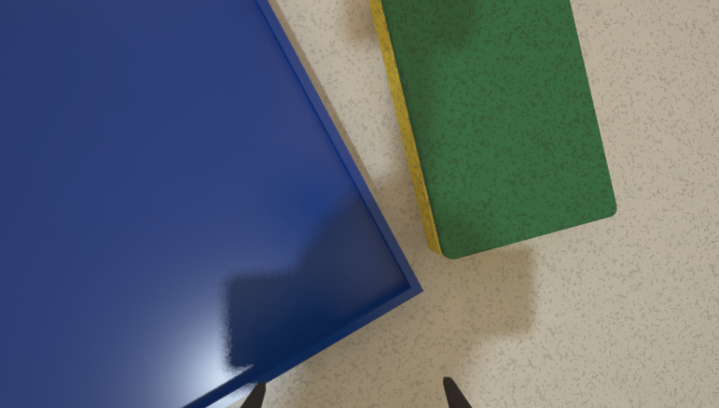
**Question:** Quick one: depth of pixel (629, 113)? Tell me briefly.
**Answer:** Around 19.3 centimetres.

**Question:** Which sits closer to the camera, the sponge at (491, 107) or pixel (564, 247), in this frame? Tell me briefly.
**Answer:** The sponge at (491, 107).

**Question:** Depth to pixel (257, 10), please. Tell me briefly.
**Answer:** 17.2 centimetres from the camera.

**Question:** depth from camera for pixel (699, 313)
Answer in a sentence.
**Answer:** I'd say 19.7 centimetres.

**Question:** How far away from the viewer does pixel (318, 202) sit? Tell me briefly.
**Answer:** 17.5 centimetres from the camera.

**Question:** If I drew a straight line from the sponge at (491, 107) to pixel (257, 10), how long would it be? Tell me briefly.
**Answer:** Estimated: 10.0 centimetres.

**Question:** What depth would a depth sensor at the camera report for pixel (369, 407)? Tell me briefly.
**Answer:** 18.1 centimetres.

